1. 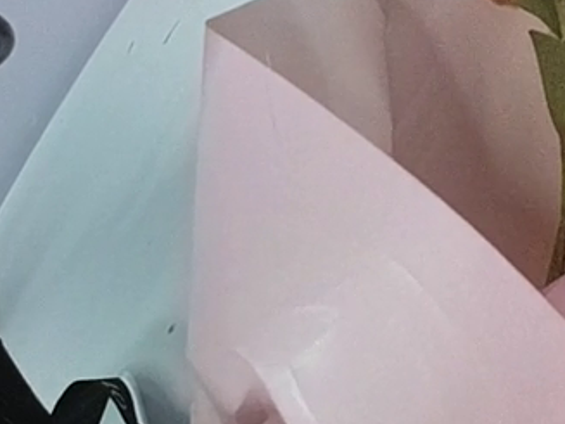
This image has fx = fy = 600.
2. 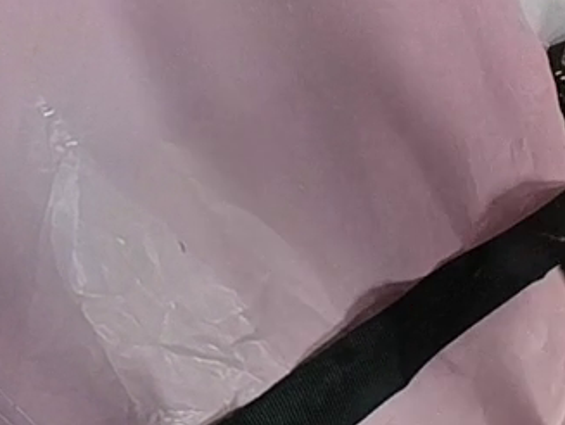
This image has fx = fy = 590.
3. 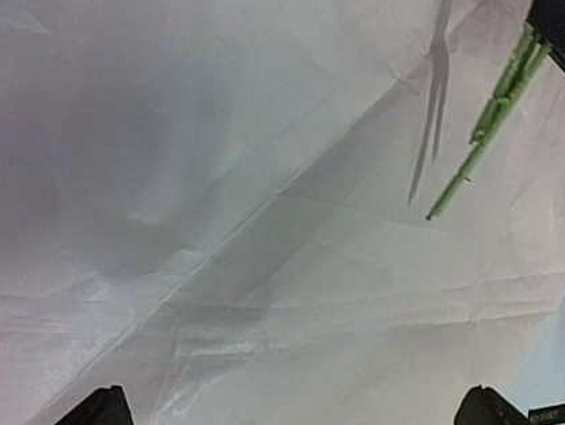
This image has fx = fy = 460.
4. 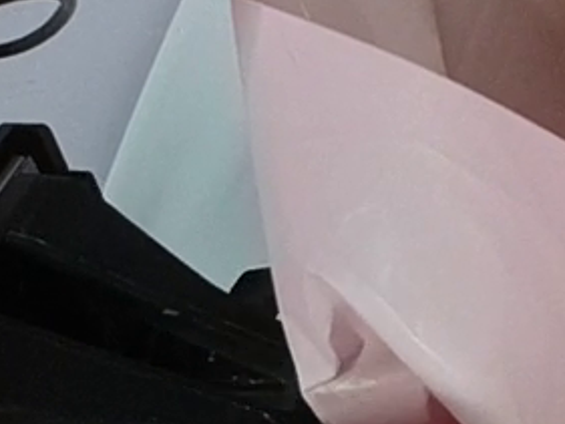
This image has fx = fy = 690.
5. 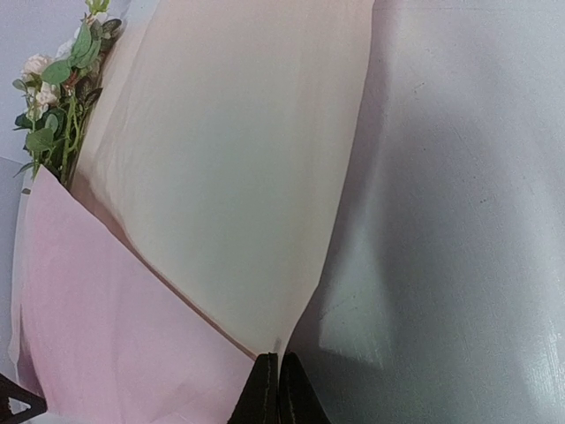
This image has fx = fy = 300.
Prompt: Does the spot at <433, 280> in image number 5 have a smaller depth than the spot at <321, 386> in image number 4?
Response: yes

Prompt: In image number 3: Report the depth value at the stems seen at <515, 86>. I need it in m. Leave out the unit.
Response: 0.195

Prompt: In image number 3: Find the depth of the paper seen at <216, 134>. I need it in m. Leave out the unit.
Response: 0.167

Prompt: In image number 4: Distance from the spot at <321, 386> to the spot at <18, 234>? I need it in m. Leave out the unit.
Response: 0.076

